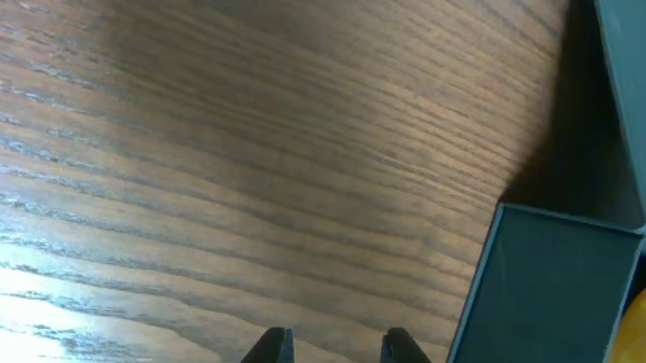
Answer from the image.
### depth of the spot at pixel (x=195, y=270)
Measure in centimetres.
Somewhere near 20.0 cm.

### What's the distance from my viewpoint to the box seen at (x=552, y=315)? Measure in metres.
I'd say 0.228 m.

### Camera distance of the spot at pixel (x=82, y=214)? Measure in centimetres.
17.9 cm from the camera.

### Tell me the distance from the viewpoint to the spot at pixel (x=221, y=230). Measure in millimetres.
Depth: 203 mm.

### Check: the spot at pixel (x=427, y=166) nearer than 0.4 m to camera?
Yes.

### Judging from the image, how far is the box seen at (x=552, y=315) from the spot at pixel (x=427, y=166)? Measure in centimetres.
Approximately 9.4 cm.

